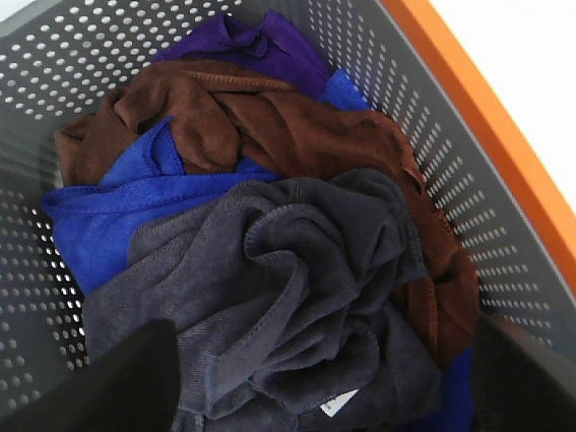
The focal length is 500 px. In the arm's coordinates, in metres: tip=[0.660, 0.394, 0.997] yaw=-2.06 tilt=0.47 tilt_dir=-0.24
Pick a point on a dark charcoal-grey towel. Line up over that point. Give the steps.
Dark charcoal-grey towel: at (296, 295)
Going straight down, the gripper lands at: (352, 304)
Error right in the picture ≈ -0.028 m
Error up in the picture ≈ 0.006 m
Picture right, in the arm's axes = (cos(yaw), sin(yaw)) = (cos(-2.06), sin(-2.06)) = (-0.470, -0.883)
Picture up, in the arm's axes = (-sin(yaw), cos(yaw)) = (0.883, -0.470)
Move = error right × picture right + error up × picture up = -0.028 × (-0.470, -0.883) + 0.006 × (0.883, -0.470) = (0.018, 0.022) m
Target = tip + move = (0.660, 0.394) + (0.018, 0.022) = (0.678, 0.416) m
Distance to move = √(0.018² + 0.022²) = 0.028 m
Lined up before the move (within 0.02 m)? 0.028 ≥ 0.02, so no
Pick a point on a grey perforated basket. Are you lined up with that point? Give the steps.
Grey perforated basket: at (427, 133)
Going straight down, the gripper lands at: (352, 304)
Error right in the picture ≈ 0.041 m
Error up in the picture ≈ 0.095 m
Picture right, in the arm's axes = (cos(yaw), sin(yaw)) = (cos(-2.06), sin(-2.06)) = (-0.470, -0.883)
Picture up, in the arm's axes = (-sin(yaw), cos(yaw)) = (0.883, -0.470)
Move = error right × picture right + error up × picture up = 0.041 × (-0.470, -0.883) + 0.095 × (0.883, -0.470) = (0.065, -0.081) m
Target = tip + move = (0.660, 0.394) + (0.065, -0.081) = (0.725, 0.313) m
Distance to move = √(0.065² + (-0.081)²) = 0.104 m
Lined up (within 0.02 m)? 0.104 ≥ 0.02, so no
